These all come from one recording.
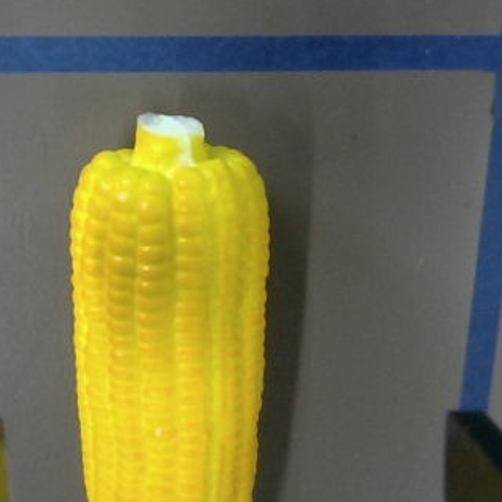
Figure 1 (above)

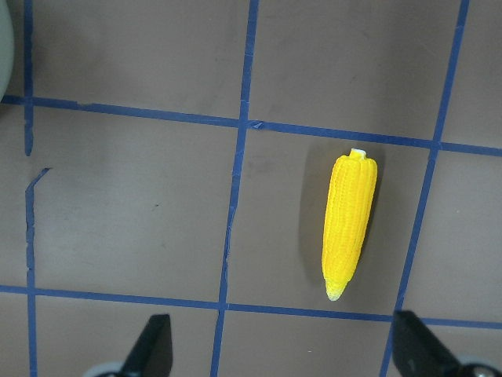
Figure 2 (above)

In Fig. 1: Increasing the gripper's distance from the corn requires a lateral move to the right.
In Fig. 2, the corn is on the right.
